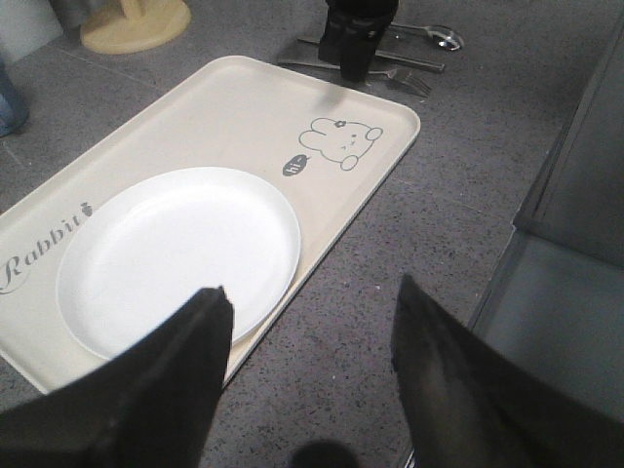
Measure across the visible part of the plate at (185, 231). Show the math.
Physical size ≈ 18.1 cm
Edges: (57, 275), (299, 243)
Apparent size = sqrt((299 - 57)^2 + (275 - 243)^2) = 244 px
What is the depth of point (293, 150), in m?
0.460
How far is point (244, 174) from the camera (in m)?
0.413
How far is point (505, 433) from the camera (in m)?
0.069
